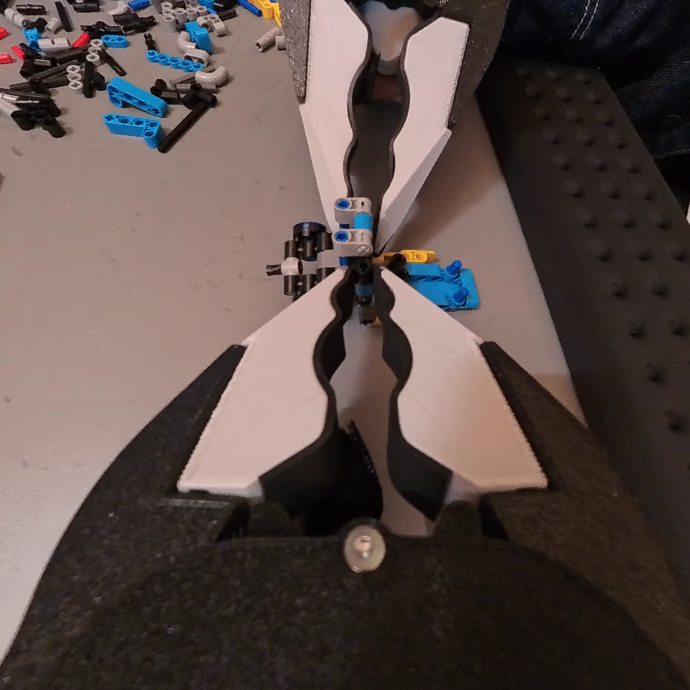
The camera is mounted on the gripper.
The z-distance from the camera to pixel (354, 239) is fourteen centimetres.
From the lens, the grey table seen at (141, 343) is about eighteen centimetres away.
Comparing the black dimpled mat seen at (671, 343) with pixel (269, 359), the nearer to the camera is pixel (269, 359).
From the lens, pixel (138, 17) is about twenty-five centimetres away.
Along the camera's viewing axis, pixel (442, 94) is fifteen centimetres out.
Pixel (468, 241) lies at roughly twenty-one centimetres from the camera.
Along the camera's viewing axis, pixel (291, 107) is twenty-four centimetres out.
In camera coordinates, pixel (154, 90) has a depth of twenty-three centimetres.
